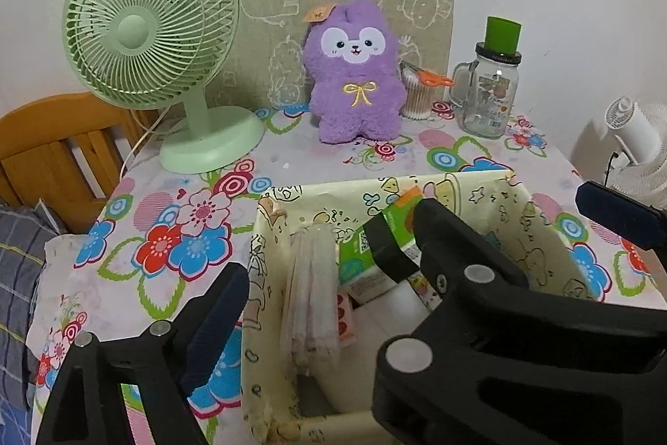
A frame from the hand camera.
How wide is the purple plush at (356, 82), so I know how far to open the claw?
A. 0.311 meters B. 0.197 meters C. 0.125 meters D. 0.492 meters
C
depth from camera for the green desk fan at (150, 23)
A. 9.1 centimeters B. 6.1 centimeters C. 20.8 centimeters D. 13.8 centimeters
C
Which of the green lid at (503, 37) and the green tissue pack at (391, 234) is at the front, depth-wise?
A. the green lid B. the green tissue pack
B
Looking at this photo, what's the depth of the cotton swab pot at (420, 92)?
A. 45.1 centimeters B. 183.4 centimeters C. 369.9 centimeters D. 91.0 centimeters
A
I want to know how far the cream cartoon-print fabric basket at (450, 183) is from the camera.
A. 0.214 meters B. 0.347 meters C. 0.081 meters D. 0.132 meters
A
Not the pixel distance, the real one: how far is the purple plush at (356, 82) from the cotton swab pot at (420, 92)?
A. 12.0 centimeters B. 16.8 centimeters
A
